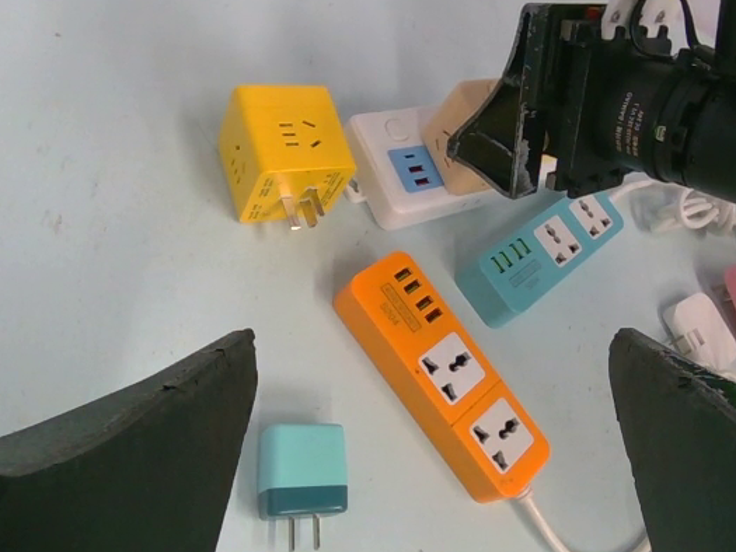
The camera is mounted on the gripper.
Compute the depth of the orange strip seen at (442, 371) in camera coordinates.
13.9 inches from the camera.
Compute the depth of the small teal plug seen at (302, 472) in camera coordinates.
12.0 inches from the camera.
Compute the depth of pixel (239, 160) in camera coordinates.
14.0 inches from the camera.
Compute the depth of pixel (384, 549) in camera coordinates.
13.0 inches from the camera.
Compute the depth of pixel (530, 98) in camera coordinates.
11.8 inches from the camera.
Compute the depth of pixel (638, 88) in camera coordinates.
10.8 inches from the camera.
